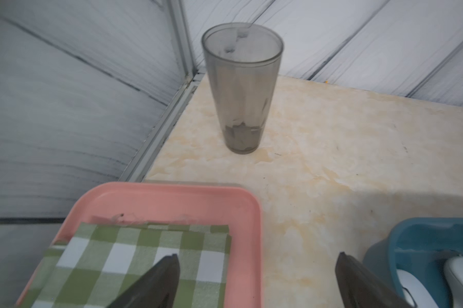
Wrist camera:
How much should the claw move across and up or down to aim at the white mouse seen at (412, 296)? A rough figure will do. right: 15 cm; down: 9 cm
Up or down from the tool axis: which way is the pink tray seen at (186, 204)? down
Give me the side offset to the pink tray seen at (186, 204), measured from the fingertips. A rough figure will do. left: 8 cm
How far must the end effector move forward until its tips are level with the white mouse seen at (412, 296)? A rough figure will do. 3 cm
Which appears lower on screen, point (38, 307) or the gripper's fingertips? point (38, 307)
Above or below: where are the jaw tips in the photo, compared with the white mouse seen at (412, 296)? above
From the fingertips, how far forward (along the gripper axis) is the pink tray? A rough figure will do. 11 cm
